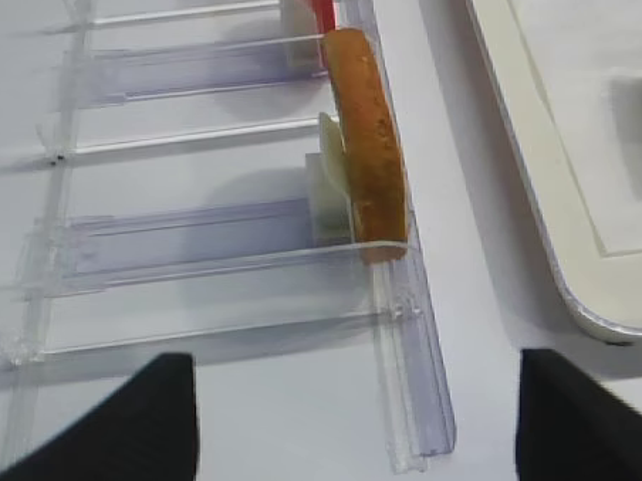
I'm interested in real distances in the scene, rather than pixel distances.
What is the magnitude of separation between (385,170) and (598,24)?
0.228 meters

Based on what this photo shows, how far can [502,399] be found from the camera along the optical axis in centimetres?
28.5

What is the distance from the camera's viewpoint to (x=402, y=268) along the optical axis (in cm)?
32.4

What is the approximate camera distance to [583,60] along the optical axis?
389 mm

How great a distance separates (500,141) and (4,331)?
0.259m

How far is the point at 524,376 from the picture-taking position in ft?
0.368

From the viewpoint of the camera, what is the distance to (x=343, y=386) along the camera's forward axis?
0.966 feet

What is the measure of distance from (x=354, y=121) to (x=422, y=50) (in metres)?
0.173

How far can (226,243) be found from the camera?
1.122ft

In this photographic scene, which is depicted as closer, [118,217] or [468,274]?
[468,274]

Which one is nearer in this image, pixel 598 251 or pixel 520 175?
pixel 598 251

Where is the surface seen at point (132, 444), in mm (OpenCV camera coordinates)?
(-24, 26, 91)

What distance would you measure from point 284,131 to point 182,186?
6.3 centimetres

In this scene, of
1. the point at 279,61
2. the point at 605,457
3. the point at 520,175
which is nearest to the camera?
the point at 605,457

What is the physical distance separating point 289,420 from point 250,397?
20 mm

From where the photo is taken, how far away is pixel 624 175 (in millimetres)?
342

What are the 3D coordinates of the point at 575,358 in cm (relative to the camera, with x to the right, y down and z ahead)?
(10.8, 5.0, 29.2)

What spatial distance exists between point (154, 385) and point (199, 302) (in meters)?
0.224

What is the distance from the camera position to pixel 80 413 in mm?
300

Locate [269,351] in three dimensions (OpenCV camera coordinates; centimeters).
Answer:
(-2.3, 4.9, 30.7)

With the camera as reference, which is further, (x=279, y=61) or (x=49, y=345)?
(x=279, y=61)

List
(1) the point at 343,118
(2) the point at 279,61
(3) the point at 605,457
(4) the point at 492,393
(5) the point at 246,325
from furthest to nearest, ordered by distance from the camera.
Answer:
(2) the point at 279,61, (5) the point at 246,325, (4) the point at 492,393, (1) the point at 343,118, (3) the point at 605,457

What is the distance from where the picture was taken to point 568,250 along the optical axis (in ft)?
1.051
